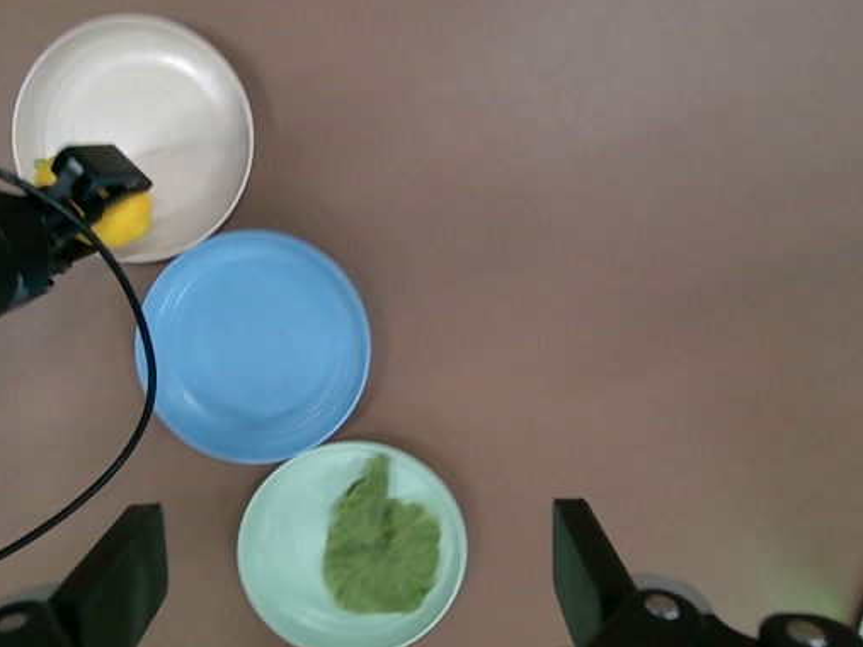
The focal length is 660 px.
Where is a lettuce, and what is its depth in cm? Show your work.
Pixel: (380, 550)
Endpoints: (329, 529), (440, 543)
Span in the image = √((440 − 329)² + (543 − 529)²) = 112 px
True span ≈ 9.8 cm
Depth = focal length × true span ÷ span in the image = 660 × 9.8 ÷ 112 = 57.8 cm
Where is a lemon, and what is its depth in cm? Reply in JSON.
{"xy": [123, 217], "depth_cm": 47.0}
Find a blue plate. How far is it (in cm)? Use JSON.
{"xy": [254, 348], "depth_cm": 57.1}
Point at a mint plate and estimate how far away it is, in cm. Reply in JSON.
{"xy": [274, 581], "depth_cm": 57.1}
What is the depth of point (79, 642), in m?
0.109
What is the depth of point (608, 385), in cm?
58.6
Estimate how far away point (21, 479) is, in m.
0.588
